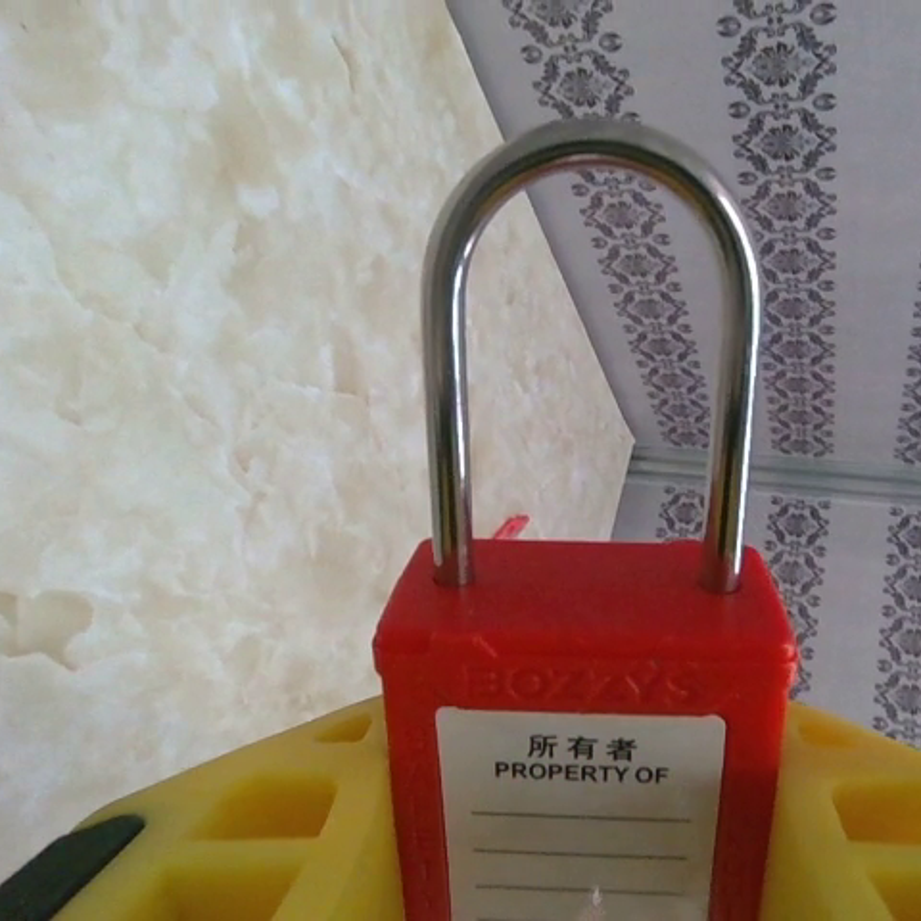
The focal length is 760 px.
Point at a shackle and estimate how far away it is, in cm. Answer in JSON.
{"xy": [551, 148], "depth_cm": 7.0}
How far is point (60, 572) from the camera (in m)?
0.279
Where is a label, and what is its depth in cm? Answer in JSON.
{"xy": [580, 816], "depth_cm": 7.6}
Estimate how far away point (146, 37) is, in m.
0.292
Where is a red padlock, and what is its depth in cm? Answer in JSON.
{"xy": [584, 695], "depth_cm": 7.1}
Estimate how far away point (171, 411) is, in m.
0.318
